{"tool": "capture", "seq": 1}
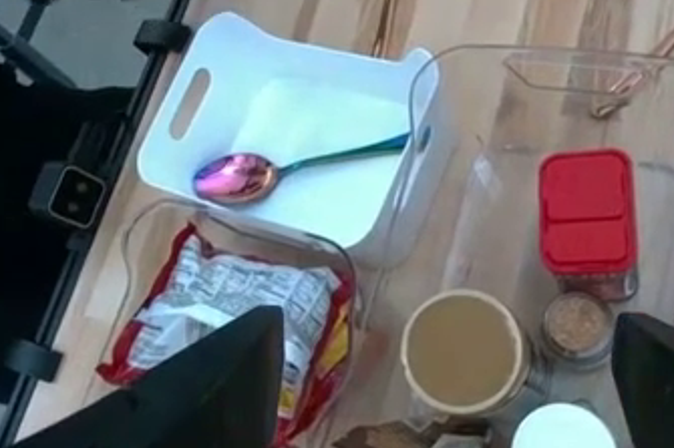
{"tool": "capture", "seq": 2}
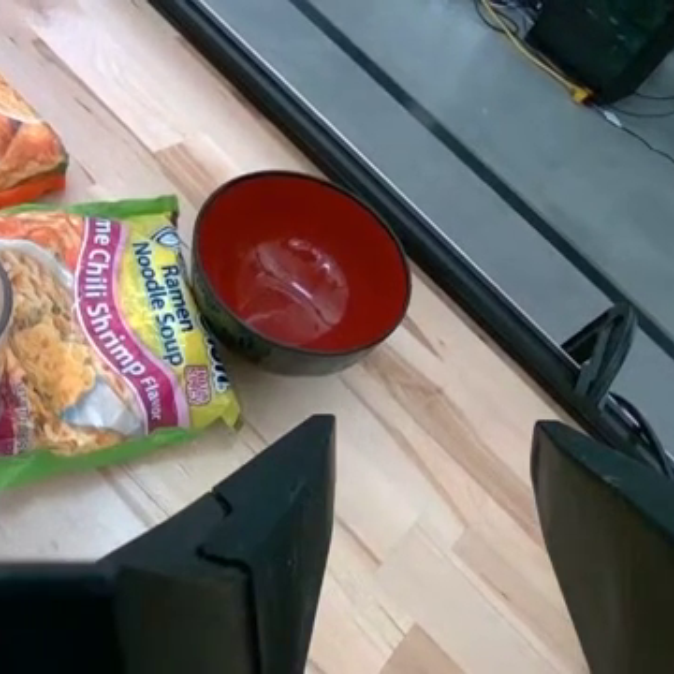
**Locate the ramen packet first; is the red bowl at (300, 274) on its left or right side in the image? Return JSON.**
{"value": "right"}

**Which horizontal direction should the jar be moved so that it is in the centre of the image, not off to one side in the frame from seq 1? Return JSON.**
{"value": "left"}

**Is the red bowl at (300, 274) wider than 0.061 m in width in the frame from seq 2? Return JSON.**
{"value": true}

